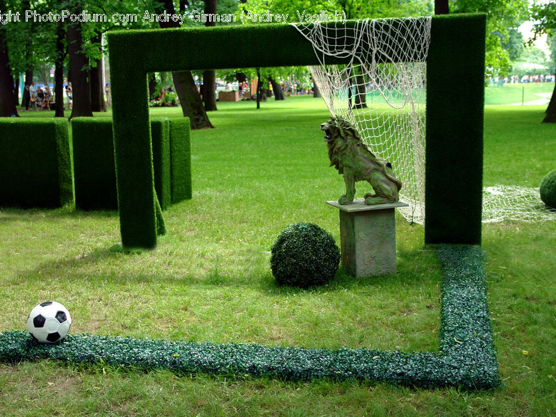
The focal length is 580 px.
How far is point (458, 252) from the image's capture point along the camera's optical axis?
6.95 meters

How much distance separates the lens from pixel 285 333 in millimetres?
4946

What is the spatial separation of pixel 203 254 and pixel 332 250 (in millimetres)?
2071

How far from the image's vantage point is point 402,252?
726cm

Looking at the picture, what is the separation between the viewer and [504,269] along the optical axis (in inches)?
258

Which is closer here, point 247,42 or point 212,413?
point 212,413

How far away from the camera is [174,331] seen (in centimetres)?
502

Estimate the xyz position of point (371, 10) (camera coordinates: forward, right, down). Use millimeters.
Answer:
(29722, 4751, -10051)

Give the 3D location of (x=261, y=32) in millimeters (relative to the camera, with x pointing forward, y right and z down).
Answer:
(6839, -191, -2063)

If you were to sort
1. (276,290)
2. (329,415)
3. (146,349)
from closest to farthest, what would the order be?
(329,415) < (146,349) < (276,290)

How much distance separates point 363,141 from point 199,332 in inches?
121

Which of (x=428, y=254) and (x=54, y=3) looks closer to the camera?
(x=428, y=254)

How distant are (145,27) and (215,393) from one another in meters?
20.8

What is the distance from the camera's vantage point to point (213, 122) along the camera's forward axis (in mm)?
27807

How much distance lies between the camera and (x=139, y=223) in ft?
24.8

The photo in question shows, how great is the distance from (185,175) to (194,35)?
4197mm

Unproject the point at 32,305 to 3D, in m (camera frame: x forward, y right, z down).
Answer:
(5.73, -2.42, 0.95)

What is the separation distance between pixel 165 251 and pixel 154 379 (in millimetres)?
3505

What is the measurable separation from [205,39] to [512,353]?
4766 millimetres

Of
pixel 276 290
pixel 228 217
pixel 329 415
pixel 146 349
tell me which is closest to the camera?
pixel 329 415

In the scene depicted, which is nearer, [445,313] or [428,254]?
[445,313]

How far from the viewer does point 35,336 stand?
4580 mm

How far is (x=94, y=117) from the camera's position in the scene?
1010 centimetres
